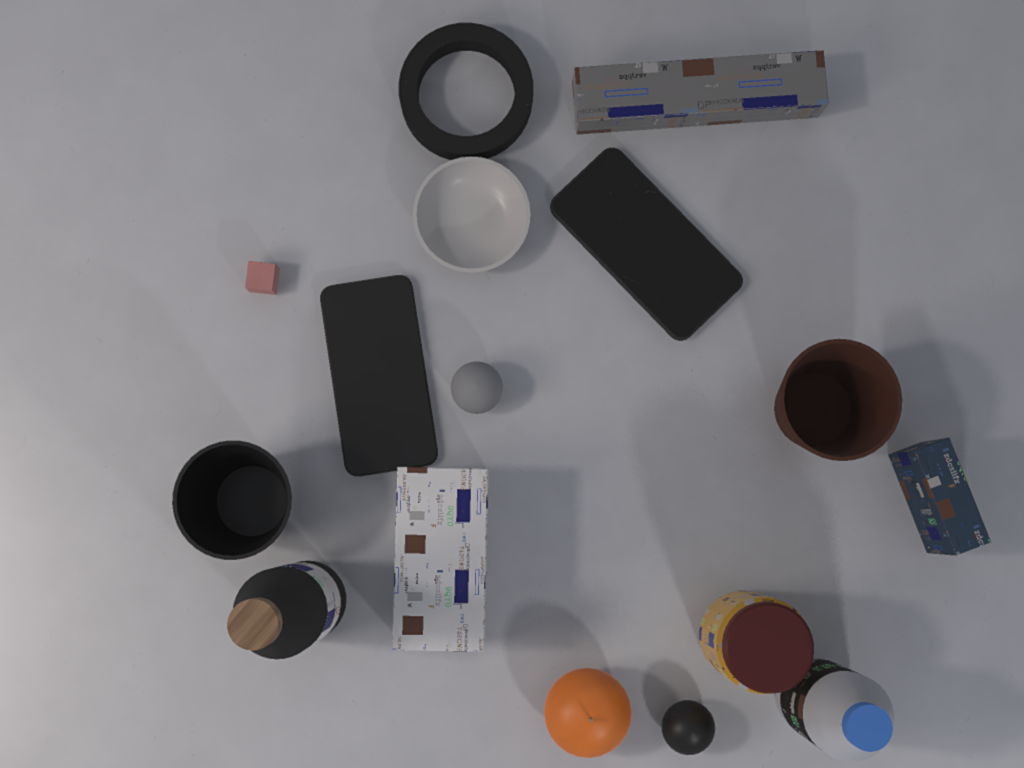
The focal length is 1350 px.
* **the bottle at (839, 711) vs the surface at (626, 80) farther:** surface at (626, 80)
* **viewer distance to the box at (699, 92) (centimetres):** 103
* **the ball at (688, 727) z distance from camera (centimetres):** 98
